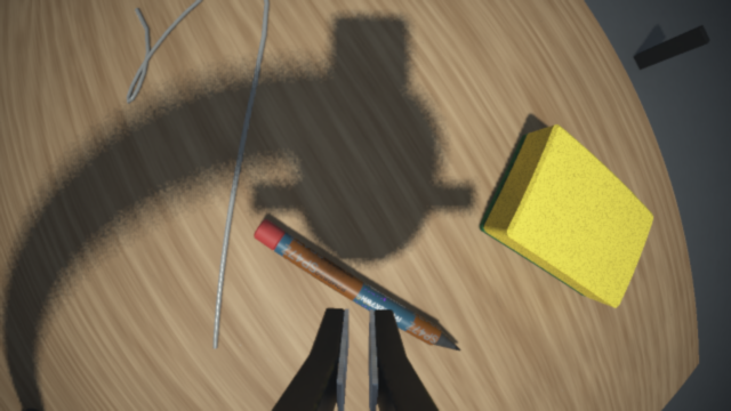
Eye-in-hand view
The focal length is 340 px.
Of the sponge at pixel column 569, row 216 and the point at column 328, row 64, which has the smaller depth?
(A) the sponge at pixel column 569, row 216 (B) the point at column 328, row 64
(A)
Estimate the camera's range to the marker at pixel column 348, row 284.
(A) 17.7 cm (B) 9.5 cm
(A)
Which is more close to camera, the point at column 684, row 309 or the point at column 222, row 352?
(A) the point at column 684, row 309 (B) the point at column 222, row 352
(B)
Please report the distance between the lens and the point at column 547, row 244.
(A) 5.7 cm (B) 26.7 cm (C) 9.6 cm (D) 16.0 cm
(D)
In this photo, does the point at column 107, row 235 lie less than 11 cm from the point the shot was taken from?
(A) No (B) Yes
(A)
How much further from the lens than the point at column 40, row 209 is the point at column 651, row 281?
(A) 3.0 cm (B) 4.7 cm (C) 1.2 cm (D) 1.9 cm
(B)
